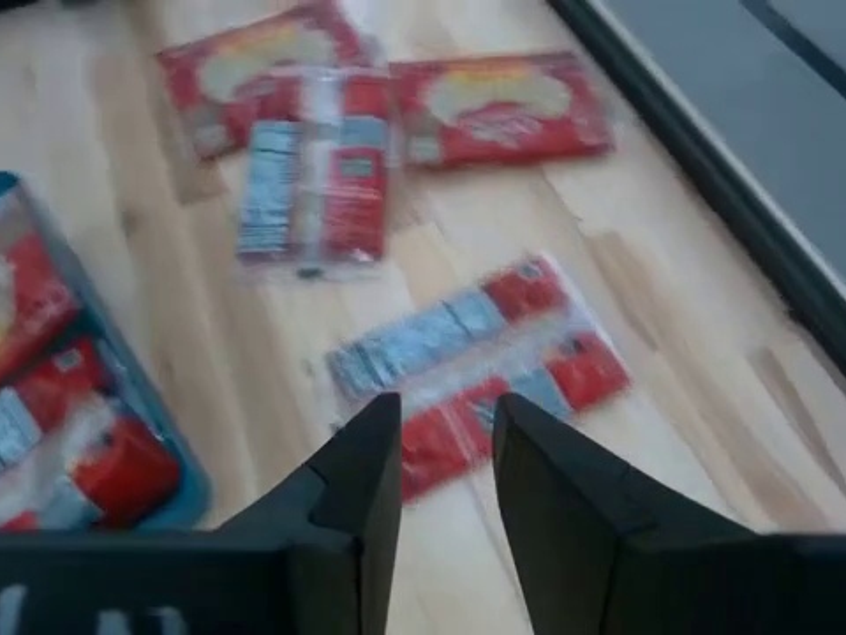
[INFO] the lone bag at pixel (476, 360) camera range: 35 centimetres
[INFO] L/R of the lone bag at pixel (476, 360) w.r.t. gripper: right
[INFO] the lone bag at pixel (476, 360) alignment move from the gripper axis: right by 4 centimetres; down by 9 centimetres
